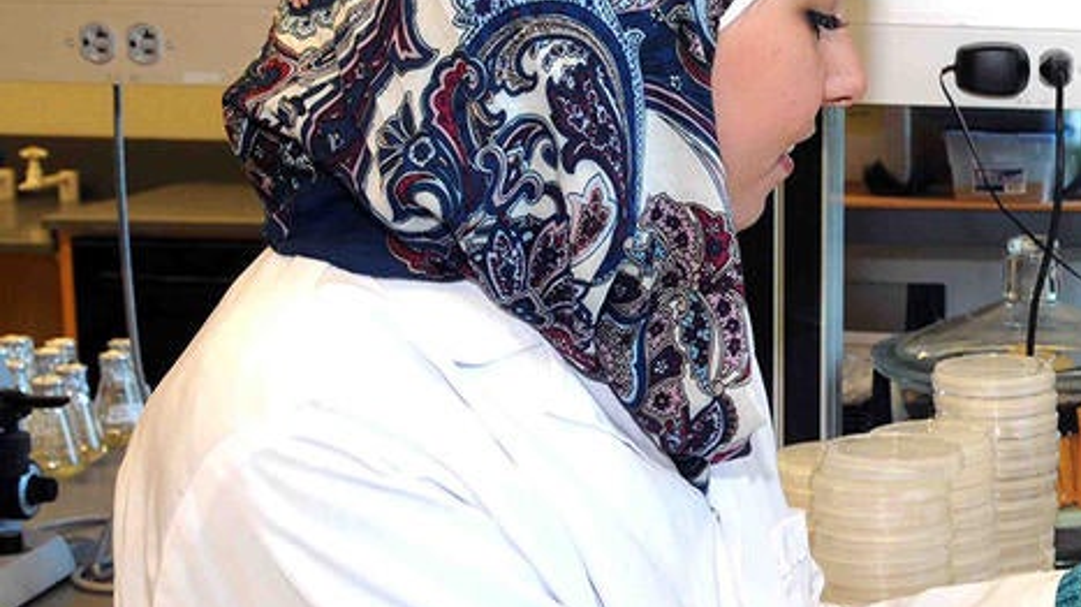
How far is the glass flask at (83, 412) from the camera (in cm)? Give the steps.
Opposite edges: (68, 363), (98, 457)
True span ≈ 11.9 cm
Span in the image = sqrt((98 - 68)^2 + (457 - 363)^2) = 99 px
Focal length ≈ 1680 px
Depth = focal length * true span / span in the image = 1680 * 11.9 / 99 = 201.9 cm
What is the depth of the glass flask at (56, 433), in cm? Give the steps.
Opposite edges: (42, 375), (64, 478)
True span ≈ 12.4 cm
Span in the image = sqrt((64 - 42)^2 + (478 - 375)^2) = 105 px
Depth = focal length * true span / span in the image = 1680 * 12.4 / 105 = 198.4 cm
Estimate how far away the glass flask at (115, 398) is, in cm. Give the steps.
Opposite edges: (117, 349), (117, 447)
True span ≈ 12.2 cm
Span in the image = 447 - 349 = 98 px
Depth = focal length * true span / span in the image = 1680 * 12.2 / 98 = 209.1 cm
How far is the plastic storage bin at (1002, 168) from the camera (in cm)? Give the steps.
Opposite edges: (948, 164), (1054, 168)
True span ≈ 21.7 cm
Span in the image = sqrt((1054 - 948)^2 + (168 - 164)^2) = 106 px
Depth = focal length * true span / span in the image = 1680 * 21.7 / 106 = 343.9 cm
